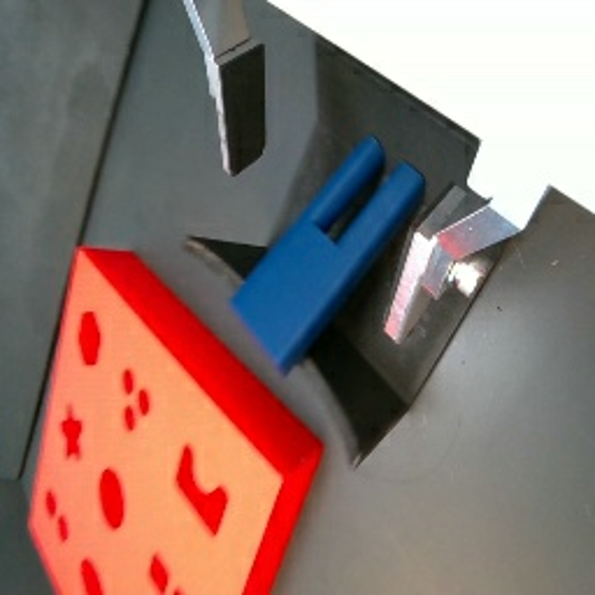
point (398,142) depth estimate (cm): 18
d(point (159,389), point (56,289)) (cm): 23
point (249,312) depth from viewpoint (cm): 17
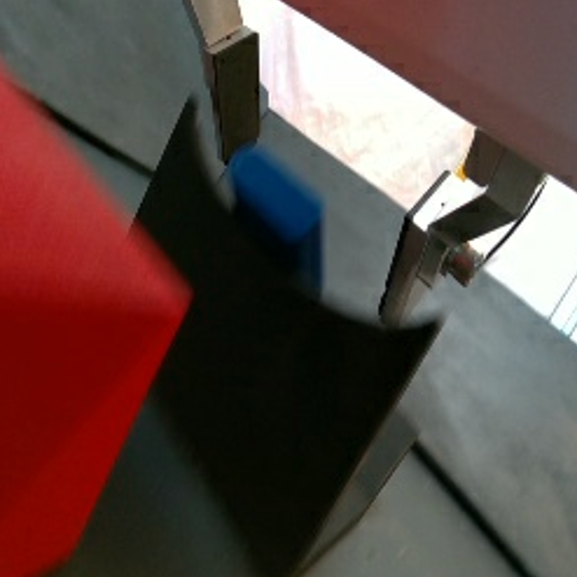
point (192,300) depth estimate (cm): 13
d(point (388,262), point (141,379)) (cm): 37
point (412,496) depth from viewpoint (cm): 23
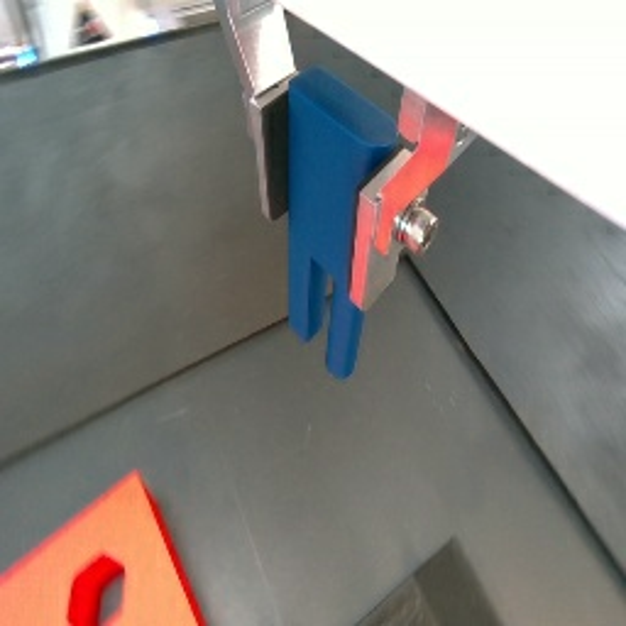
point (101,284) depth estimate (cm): 32
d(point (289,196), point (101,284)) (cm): 24
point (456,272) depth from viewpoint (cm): 40
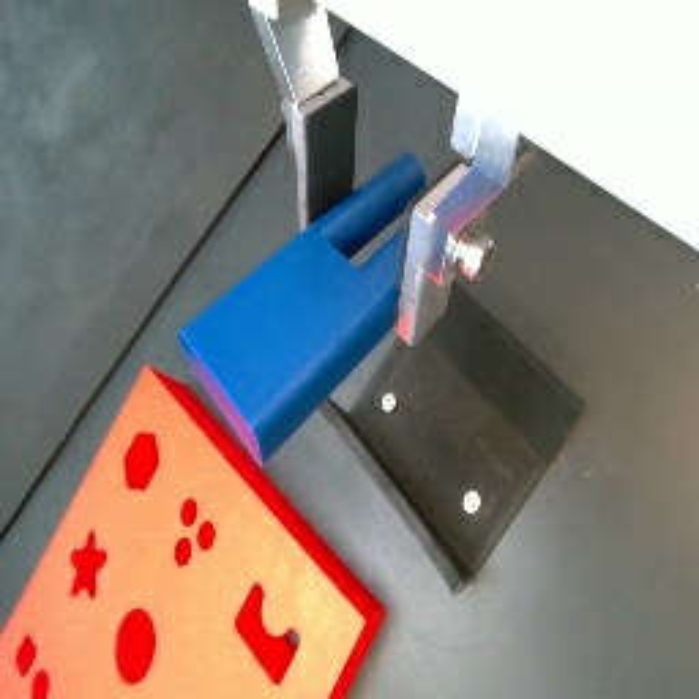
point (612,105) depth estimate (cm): 6
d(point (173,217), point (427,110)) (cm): 24
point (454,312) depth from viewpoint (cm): 29
